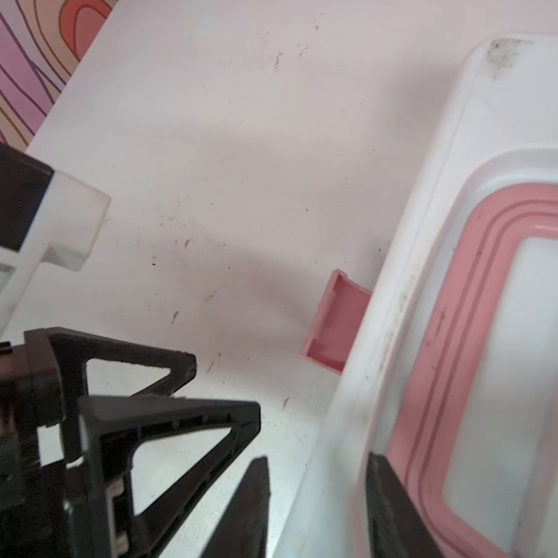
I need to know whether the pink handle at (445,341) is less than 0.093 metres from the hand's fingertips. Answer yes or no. yes
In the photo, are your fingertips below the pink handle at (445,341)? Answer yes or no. yes
